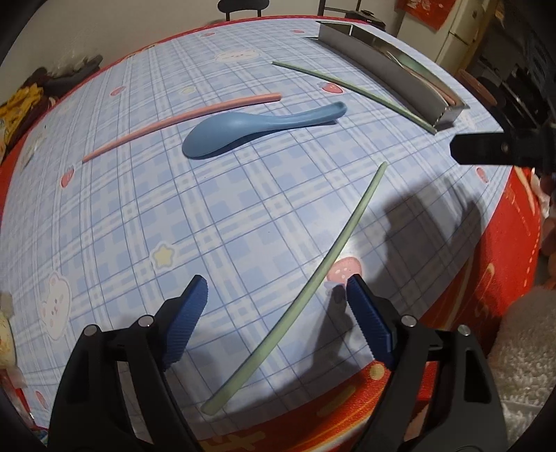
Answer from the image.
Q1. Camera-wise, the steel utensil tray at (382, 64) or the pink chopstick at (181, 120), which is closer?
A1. the pink chopstick

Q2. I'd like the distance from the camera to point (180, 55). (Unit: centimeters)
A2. 24.8 cm

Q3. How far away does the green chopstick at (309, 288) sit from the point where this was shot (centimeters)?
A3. 12.4 cm

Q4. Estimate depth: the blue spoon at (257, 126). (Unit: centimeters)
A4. 16.1 cm

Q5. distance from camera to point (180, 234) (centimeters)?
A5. 13.2 cm

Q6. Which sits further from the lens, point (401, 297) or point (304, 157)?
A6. point (304, 157)

